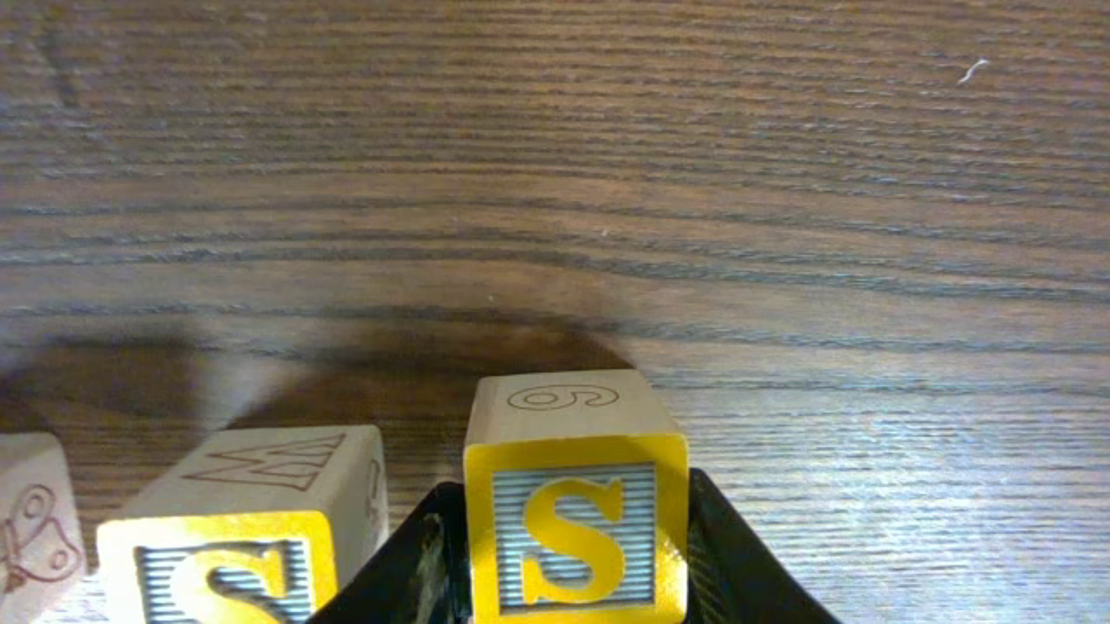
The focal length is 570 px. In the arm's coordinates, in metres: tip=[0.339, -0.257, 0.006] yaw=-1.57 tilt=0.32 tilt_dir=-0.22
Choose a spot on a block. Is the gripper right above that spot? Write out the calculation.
Block: at (576, 465)
Where the gripper would land: (549, 512)
Error right in the picture ≈ 0.002 m
Error up in the picture ≈ 0.016 m
Picture right, in the arm's axes = (cos(yaw), sin(yaw)) = (cos(-1.57), sin(-1.57)) = (0.001, -1.000)
Picture up, in the arm's axes = (-sin(yaw), cos(yaw)) = (1.000, 0.001)
Move = error right × picture right + error up × picture up = 0.002 × (0.001, -1.000) + 0.016 × (1.000, 0.001) = (0.016, -0.002) m
Target = tip + move = (0.339, -0.257) + (0.016, -0.002) = (0.355, -0.259) m
Length of the move = √(0.016² + (-0.002)²) = 0.016 m
Lined up (within 0.02 m)? 0.016 < 0.02, so yes
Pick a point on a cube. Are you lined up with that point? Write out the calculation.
Cube: at (40, 529)
Where the gripper would land: (549, 512)
Error right in the picture ≈ -0.087 m
Error up in the picture ≈ -0.003 m
Picture right, in the arm's axes = (cos(yaw), sin(yaw)) = (cos(-1.57), sin(-1.57)) = (0.001, -1.000)
Picture up, in the arm's axes = (-sin(yaw), cos(yaw)) = (1.000, 0.001)
Move = error right × picture right + error up × picture up = -0.087 × (0.001, -1.000) + (-0.003) × (1.000, 0.001) = (-0.003, 0.087) m
Target = tip + move = (0.339, -0.257) + (-0.003, 0.087) = (0.336, -0.170) m
Length of the move = √((-0.003)² + 0.087²) = 0.087 m
Lined up (within 0.02 m)? 0.087 ≥ 0.02, so no
